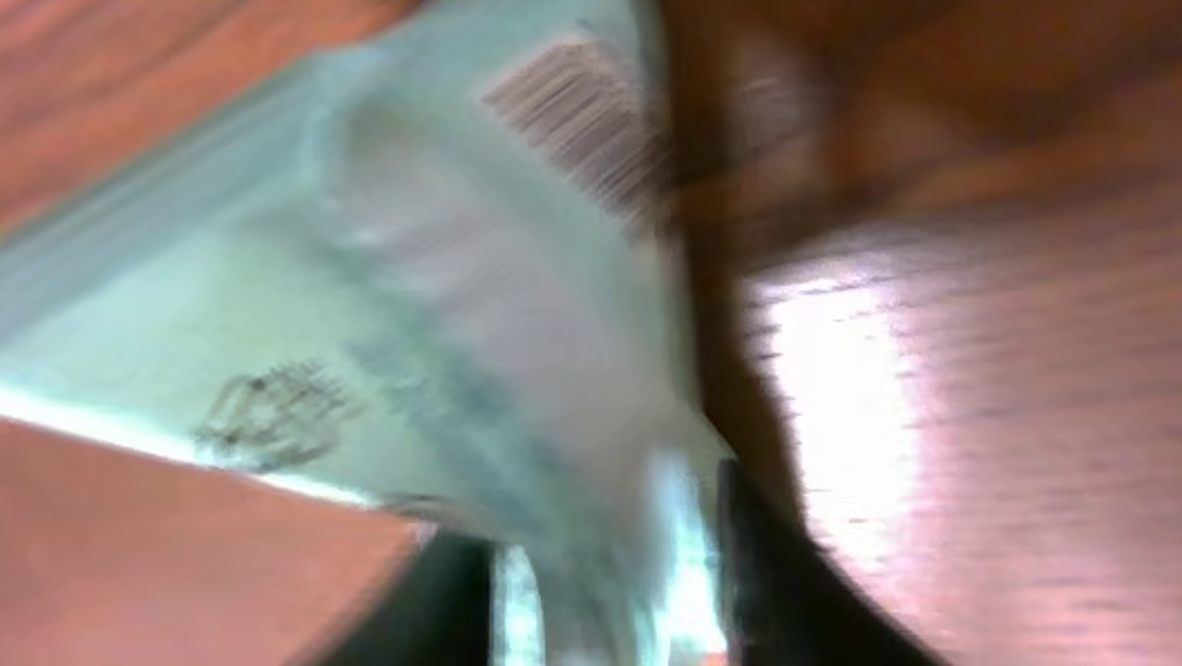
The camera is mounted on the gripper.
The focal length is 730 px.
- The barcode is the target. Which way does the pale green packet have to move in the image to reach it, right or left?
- Right
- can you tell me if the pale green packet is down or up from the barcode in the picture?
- Down
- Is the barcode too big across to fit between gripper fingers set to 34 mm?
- No
